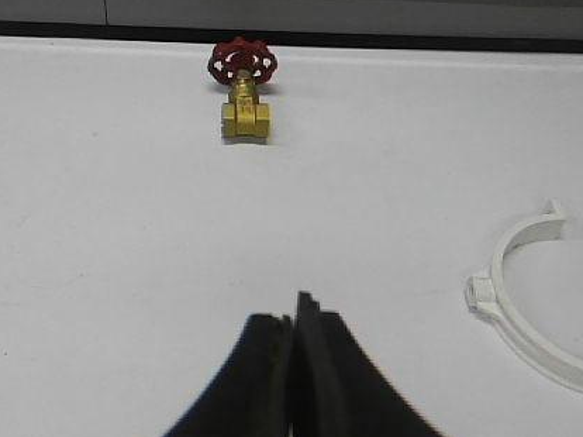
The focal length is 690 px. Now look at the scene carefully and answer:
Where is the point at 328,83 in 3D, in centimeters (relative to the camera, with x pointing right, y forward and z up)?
(3.0, 55.5, 10.9)

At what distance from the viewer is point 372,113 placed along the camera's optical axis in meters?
0.54

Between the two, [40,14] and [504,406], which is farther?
[40,14]

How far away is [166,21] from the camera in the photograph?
57.0cm

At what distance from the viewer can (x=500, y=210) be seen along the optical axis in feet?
1.56

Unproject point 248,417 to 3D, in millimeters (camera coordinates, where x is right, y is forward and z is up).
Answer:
(-5, 85, -24)

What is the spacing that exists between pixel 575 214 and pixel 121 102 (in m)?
0.34

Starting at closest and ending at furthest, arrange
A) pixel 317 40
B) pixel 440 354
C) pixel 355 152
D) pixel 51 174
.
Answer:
pixel 440 354
pixel 51 174
pixel 355 152
pixel 317 40

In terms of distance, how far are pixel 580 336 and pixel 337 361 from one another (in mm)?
353

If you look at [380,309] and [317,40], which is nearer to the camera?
[380,309]

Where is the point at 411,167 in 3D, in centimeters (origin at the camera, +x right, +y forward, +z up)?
(8.7, 49.8, 3.7)

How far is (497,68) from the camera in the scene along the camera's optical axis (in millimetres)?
585

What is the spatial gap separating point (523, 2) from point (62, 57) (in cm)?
38.1

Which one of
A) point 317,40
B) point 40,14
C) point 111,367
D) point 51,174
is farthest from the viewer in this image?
point 317,40

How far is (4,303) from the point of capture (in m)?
0.39

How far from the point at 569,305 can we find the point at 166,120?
0.30 m

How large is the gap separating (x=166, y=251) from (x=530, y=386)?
225 millimetres

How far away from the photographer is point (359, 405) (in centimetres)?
8.8

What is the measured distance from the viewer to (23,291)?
1.305ft

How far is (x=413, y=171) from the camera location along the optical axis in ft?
1.62

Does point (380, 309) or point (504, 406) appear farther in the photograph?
point (380, 309)

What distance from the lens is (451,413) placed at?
0.37 meters

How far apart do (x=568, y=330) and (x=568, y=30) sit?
312 millimetres
